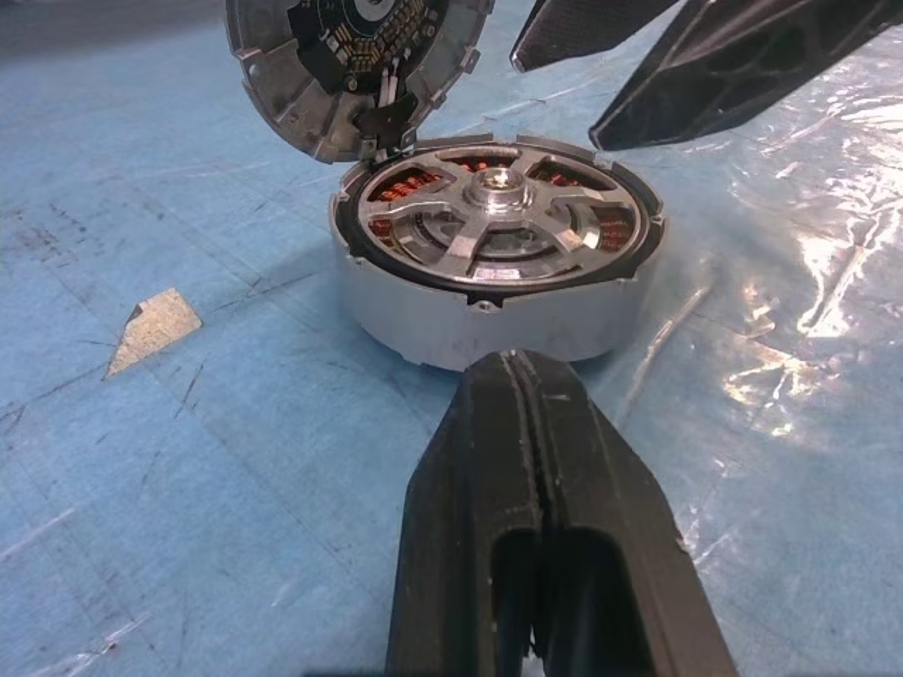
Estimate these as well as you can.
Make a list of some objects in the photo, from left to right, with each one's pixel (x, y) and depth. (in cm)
clear plastic sheet: [230, 501], 12.5 cm
round metal cover: [340, 81], 15.5 cm

